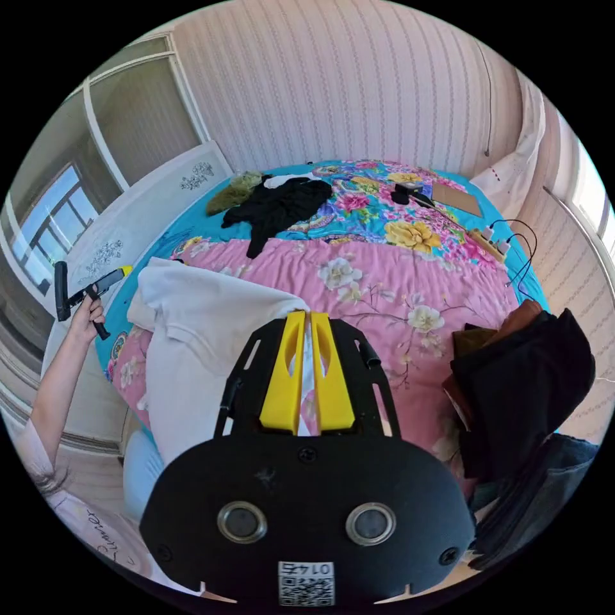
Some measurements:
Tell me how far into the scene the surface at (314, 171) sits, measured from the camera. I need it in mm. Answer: 1259
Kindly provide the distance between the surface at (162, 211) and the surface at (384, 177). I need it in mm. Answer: 1860
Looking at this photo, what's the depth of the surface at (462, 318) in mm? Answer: 434
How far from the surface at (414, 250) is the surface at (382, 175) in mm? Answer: 904
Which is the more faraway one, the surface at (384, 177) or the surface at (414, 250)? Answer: surface at (384, 177)
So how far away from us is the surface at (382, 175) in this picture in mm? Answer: 1041
